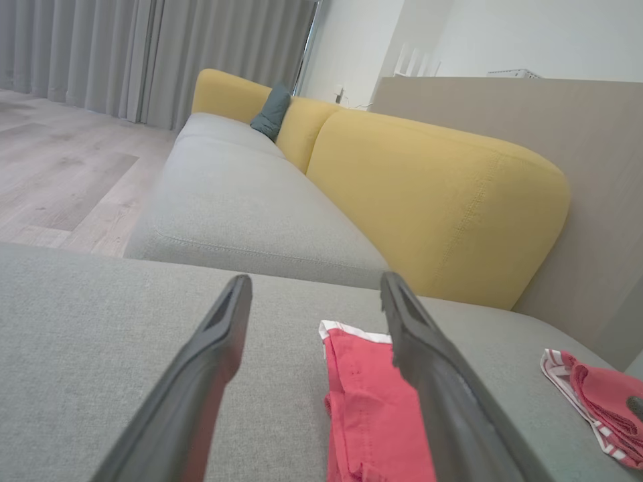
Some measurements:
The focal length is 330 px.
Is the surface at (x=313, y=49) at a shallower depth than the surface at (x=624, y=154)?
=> No
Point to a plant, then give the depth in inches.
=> This image doesn't seem to have a plant in it.
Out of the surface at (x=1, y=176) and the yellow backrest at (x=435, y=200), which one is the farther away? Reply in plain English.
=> The surface at (x=1, y=176) is further away.
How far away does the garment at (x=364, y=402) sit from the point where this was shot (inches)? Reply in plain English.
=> It's roughly 9.2 in from the lens.
